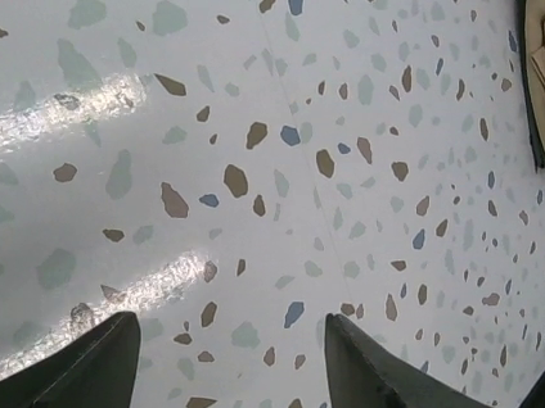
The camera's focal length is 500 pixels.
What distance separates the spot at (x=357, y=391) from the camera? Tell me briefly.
Estimated at 101 millimetres.
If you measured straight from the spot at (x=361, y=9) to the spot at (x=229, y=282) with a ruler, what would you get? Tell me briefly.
Somewhere around 210 millimetres.
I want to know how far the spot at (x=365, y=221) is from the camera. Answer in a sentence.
The camera is 346 millimetres from the spot at (x=365, y=221).
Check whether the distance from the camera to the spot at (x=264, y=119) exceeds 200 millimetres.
yes
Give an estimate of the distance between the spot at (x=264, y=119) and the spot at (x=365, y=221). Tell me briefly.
Estimated: 106 millimetres.
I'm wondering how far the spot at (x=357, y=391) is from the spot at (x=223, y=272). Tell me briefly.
Close to 175 millimetres.
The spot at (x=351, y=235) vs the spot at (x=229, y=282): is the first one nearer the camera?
no
